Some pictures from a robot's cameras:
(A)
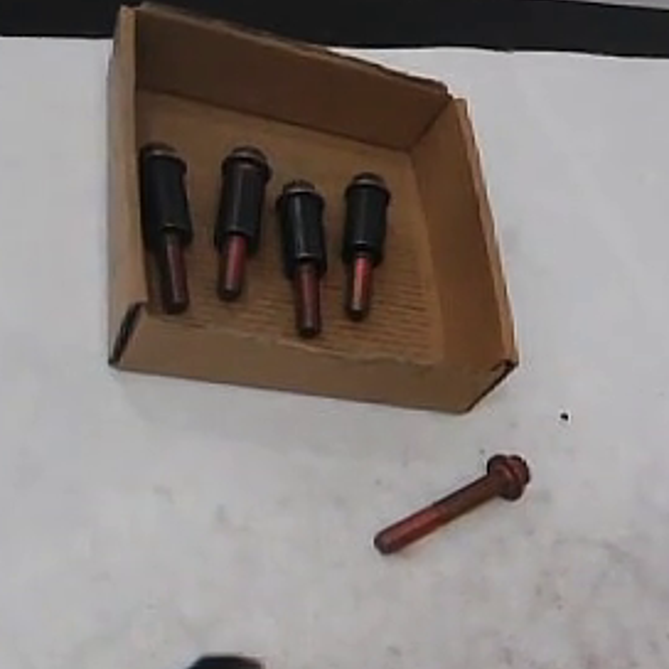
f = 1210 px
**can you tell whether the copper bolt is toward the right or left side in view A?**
right

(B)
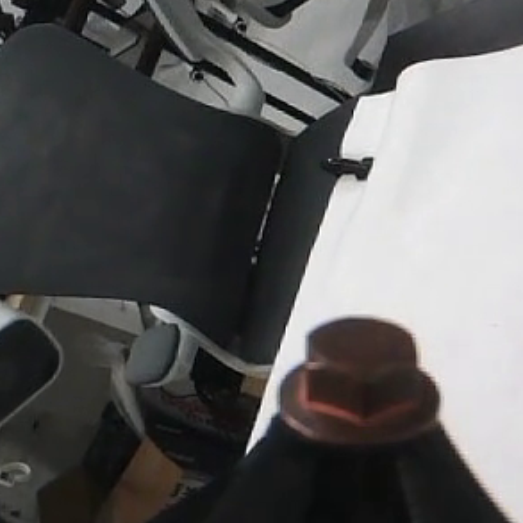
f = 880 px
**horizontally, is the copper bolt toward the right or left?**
right

